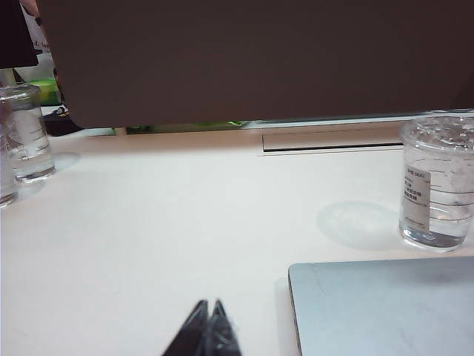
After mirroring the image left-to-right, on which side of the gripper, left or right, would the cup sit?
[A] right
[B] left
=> B
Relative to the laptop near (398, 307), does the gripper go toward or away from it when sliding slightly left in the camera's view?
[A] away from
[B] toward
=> A
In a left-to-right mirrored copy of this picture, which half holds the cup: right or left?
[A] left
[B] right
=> A
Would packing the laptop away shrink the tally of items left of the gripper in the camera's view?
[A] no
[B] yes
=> A
